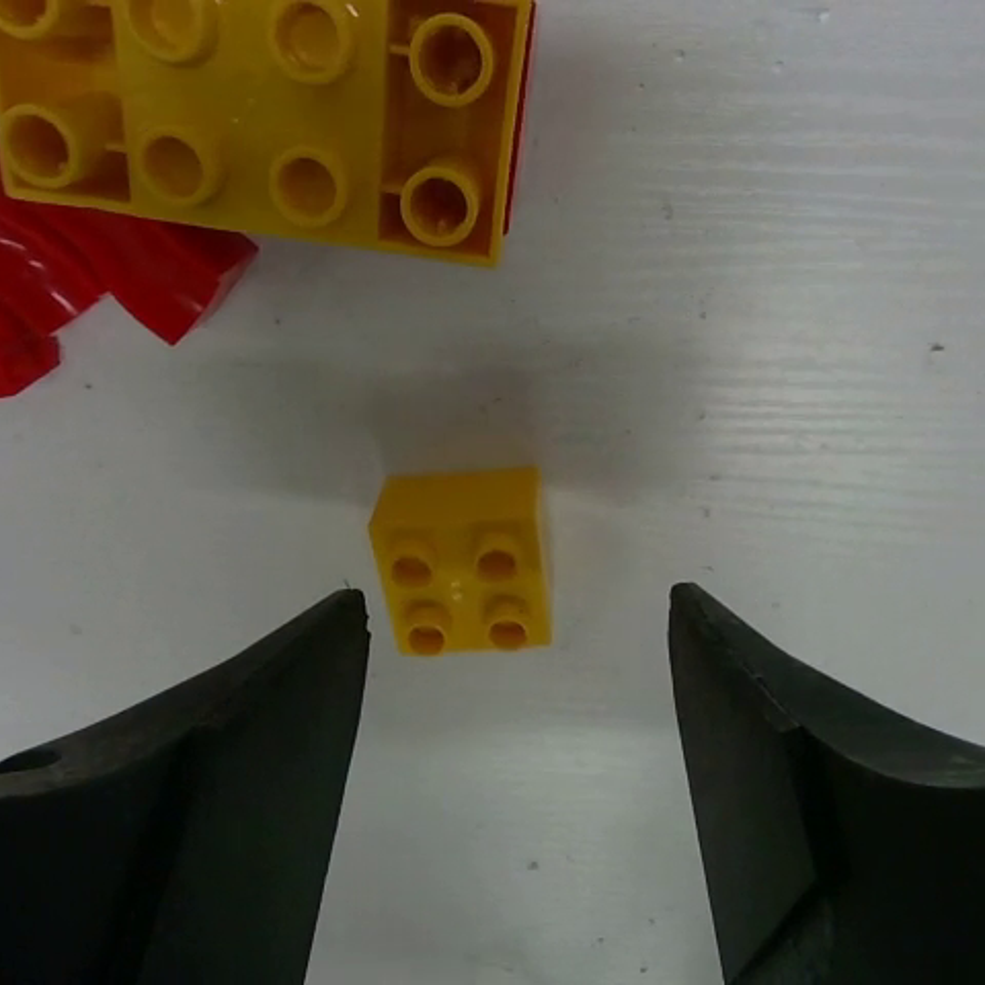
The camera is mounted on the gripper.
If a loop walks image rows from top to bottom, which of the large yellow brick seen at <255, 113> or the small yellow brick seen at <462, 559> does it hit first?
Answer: the large yellow brick
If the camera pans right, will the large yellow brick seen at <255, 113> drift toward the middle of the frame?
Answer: no
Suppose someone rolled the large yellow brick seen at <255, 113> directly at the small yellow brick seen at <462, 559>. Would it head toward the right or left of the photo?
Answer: right
